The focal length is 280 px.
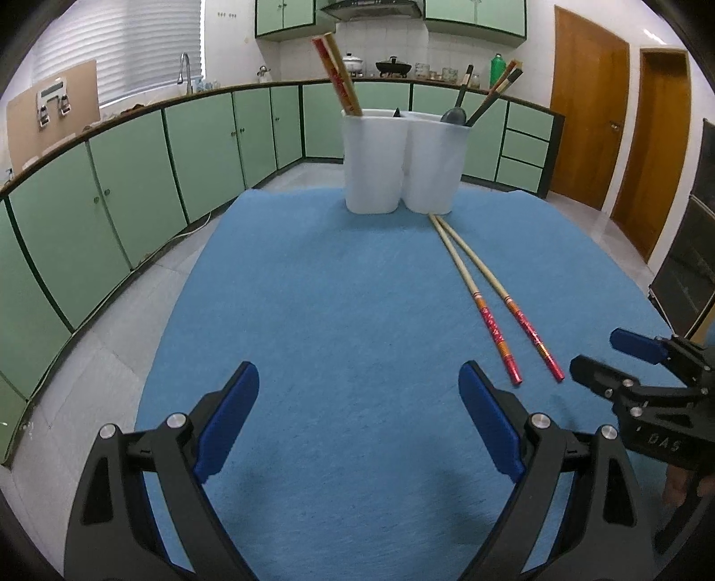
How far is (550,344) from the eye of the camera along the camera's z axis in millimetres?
177

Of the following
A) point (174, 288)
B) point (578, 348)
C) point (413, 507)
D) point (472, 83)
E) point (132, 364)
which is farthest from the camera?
point (472, 83)

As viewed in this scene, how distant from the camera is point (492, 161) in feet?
5.83

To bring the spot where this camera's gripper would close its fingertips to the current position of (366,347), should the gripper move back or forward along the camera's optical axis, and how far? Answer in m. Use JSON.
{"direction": "forward", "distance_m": 0.051}

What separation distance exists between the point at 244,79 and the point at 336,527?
282.4 centimetres

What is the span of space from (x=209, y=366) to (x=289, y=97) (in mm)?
2329

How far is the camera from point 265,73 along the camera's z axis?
73.17 inches

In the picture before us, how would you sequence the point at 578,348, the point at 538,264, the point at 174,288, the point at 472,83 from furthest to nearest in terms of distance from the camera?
1. the point at 472,83
2. the point at 174,288
3. the point at 538,264
4. the point at 578,348

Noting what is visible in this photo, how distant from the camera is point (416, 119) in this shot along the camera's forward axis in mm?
248

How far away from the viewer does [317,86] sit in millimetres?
1790

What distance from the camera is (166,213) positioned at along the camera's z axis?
3.666ft

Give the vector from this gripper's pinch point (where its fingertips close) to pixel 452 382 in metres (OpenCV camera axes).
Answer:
(0.059, 0.021, 0.029)

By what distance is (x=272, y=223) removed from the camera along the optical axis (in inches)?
12.33

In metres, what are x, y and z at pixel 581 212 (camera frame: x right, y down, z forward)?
(2.020, -0.734, 1.813)

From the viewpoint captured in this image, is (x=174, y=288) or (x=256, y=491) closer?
(x=256, y=491)

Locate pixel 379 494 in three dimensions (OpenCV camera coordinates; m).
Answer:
(0.010, 0.101, 0.111)

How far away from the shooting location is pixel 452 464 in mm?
121

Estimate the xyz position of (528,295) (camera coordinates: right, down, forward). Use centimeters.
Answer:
(15.6, 0.2, 22.0)

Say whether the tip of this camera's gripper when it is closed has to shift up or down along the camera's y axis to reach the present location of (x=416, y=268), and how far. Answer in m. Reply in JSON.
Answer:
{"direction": "up", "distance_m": 0.057}

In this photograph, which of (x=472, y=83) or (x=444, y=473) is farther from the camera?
(x=472, y=83)

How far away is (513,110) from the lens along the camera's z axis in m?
1.44

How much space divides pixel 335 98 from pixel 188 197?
1.44 meters

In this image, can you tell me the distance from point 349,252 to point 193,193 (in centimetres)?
143.3

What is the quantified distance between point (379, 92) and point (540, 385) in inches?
88.17

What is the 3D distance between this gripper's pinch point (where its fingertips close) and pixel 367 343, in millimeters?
54

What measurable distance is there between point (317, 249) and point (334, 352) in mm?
126

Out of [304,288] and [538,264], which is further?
[538,264]
